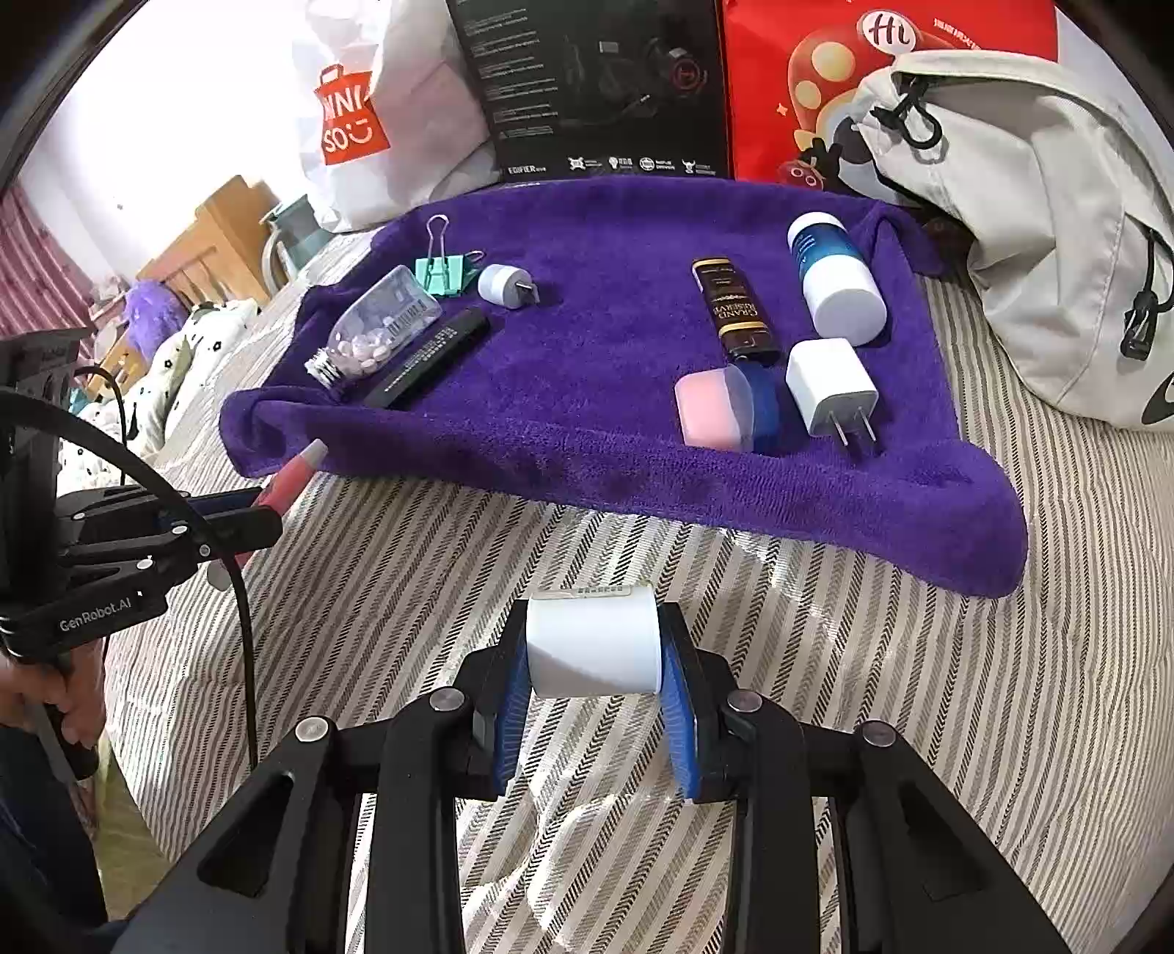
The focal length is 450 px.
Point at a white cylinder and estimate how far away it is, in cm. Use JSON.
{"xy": [593, 641], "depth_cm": 9.9}
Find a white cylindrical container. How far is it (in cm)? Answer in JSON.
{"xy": [845, 303], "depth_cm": 15.7}
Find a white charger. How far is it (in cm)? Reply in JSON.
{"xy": [829, 382], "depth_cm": 14.0}
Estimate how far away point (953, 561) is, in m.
0.11
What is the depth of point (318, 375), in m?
0.20
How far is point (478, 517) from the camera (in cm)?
17.5
